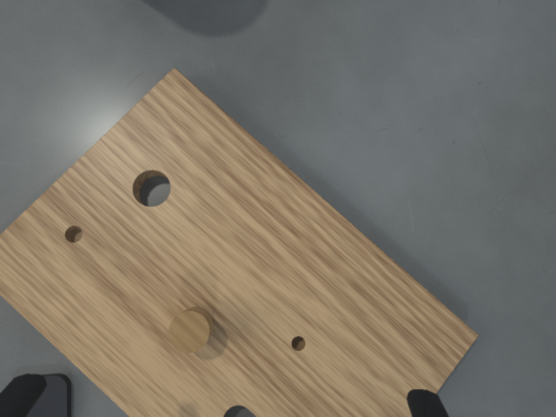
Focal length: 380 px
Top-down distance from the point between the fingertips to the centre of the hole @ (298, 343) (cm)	2.4
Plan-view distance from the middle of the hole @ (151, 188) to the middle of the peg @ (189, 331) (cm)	5.6
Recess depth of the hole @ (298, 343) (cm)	0.7
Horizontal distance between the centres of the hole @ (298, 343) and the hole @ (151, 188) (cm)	8.3
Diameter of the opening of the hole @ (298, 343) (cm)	0.5
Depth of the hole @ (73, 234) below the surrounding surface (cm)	0.5
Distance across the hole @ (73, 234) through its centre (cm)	0.6
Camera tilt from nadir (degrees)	9
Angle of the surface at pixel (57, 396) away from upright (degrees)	90
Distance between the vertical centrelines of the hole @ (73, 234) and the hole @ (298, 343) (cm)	9.5
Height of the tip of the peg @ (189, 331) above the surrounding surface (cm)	1.4
